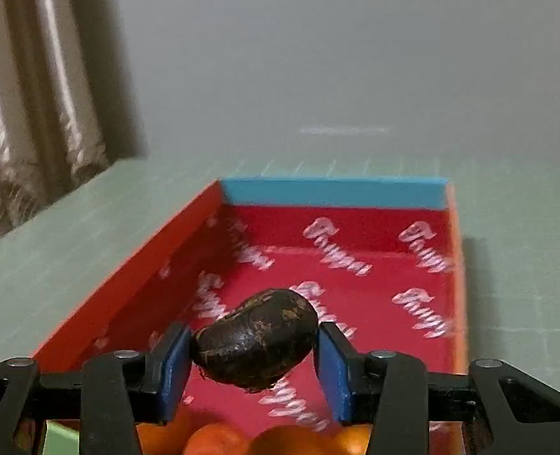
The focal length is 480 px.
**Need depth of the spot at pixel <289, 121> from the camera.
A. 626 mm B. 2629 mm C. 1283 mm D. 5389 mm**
A

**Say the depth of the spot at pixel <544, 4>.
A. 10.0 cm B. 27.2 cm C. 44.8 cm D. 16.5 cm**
C

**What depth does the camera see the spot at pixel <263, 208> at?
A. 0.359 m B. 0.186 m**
A

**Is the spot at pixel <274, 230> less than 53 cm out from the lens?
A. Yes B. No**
A

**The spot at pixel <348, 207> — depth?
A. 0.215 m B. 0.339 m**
B

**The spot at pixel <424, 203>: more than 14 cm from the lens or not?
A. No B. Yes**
B

